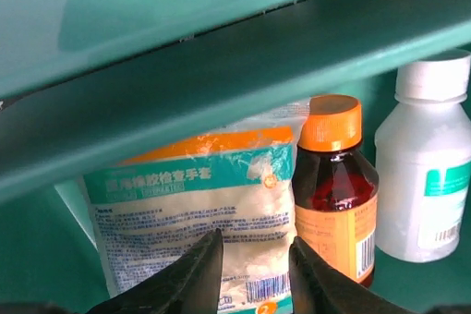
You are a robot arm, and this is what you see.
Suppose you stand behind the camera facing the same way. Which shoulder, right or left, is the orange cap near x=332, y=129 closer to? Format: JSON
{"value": "right"}
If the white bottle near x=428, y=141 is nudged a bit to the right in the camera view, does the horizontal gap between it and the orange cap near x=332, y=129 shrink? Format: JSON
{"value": "no"}
